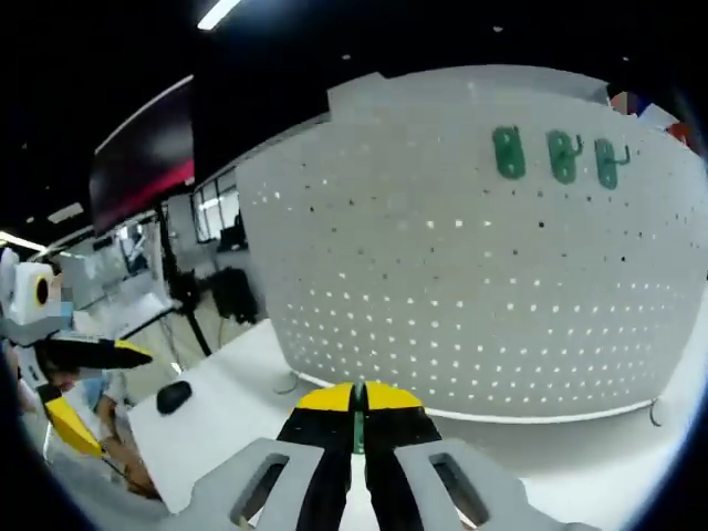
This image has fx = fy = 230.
Input: Looking at this photo, what's the depth of the spot at 313,289? Reply in plain English.
Output: Approximately 0.297 meters.
Input: What's the camera's distance to the pegboard seen at 466,300? Reply in plain English.
Output: Around 0.208 meters.
Input: How far is it from the pegboard seen at 466,300 over to the spot at 375,77? Reply in plain English.
Output: Around 3.119 meters, point to point.
